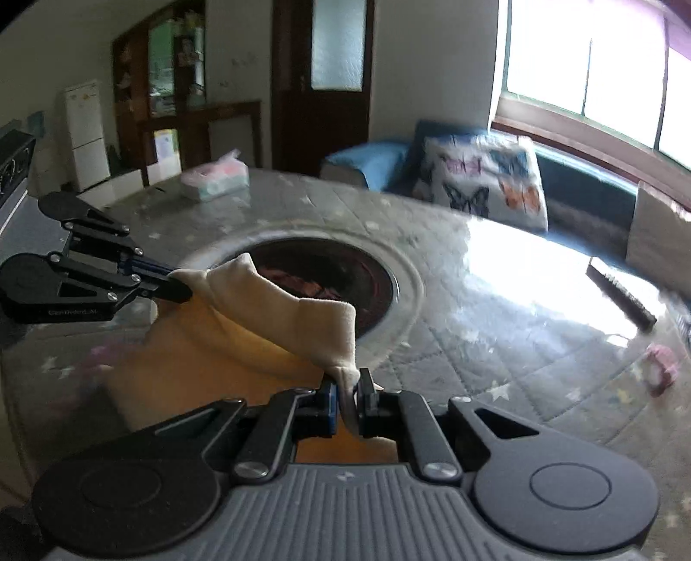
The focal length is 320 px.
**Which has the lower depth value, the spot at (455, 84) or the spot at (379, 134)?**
The spot at (455, 84)

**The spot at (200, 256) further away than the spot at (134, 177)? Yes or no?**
No

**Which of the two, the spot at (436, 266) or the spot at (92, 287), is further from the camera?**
The spot at (436, 266)

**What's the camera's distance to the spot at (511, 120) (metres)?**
1.87 m

